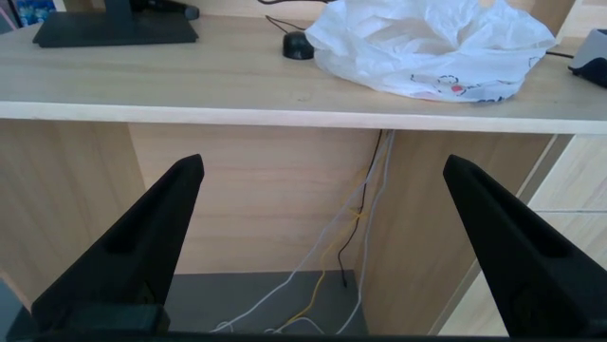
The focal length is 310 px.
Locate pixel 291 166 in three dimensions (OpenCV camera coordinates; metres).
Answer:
(-0.031, -0.032, 0.947)

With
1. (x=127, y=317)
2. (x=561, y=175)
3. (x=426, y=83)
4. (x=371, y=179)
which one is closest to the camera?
(x=127, y=317)

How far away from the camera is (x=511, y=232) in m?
0.089

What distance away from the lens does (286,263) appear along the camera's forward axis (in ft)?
4.060

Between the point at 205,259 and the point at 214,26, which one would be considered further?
the point at 205,259

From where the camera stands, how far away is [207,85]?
1.270 feet

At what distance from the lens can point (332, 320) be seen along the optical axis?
3.709 ft

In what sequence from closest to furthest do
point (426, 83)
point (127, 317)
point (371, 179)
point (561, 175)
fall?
point (127, 317)
point (426, 83)
point (561, 175)
point (371, 179)

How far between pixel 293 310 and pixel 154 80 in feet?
3.224

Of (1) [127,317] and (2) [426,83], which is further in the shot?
(2) [426,83]

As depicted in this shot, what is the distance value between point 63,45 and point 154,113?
250mm

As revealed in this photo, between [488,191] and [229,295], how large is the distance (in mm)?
1195

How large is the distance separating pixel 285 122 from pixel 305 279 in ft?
3.199

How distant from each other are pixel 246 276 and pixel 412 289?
2.190 ft

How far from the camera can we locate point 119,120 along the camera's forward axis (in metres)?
0.347

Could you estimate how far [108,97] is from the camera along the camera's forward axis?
34.9 cm

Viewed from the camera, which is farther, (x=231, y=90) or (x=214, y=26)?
(x=214, y=26)

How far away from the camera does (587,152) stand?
1.358ft

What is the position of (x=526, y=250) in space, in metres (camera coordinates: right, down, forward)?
(0.061, 0.020, 0.083)

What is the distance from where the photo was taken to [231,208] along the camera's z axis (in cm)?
104.1

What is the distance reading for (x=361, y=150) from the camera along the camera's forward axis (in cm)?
91.9

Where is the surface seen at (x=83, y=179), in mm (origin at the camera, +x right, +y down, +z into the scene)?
(-462, 3, 654)

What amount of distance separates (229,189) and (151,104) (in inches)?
26.00
